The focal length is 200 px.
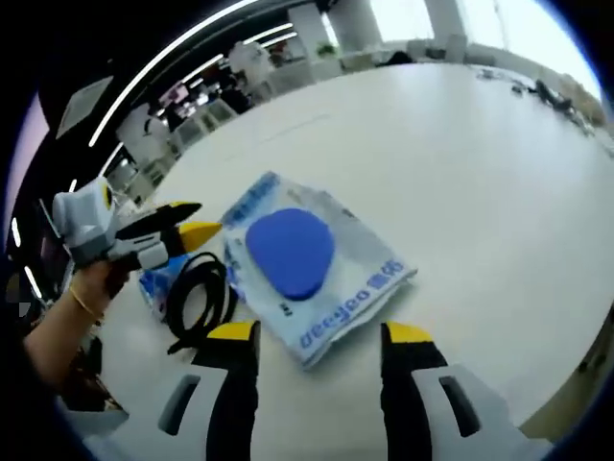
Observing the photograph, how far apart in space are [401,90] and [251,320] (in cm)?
60.5

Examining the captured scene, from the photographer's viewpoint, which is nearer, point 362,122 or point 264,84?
point 362,122

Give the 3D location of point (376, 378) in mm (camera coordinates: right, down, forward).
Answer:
(40, 97, 106)

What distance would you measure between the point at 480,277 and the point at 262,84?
8.525ft

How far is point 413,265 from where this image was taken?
14.8 cm

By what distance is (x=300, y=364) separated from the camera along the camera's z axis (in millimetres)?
128

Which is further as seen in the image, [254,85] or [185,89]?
[185,89]

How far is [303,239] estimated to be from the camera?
0.600 feet

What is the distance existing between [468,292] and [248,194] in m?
0.253

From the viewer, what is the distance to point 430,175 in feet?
0.655

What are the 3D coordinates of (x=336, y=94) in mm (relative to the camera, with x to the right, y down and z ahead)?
(63, -441, 533)

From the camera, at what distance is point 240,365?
0.209 ft

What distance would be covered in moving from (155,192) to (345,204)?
82.7 centimetres

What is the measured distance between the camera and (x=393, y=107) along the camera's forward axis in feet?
1.148

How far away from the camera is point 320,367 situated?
12.3cm

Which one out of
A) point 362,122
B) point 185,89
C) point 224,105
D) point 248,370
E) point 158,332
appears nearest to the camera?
point 248,370

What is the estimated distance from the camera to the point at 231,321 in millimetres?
170

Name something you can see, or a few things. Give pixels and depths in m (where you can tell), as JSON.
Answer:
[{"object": "blue tissue pack", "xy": [158, 278], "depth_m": 0.195}, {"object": "coiled black cable", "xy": [198, 298]}, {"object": "clear plastic pouch", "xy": [312, 270]}]
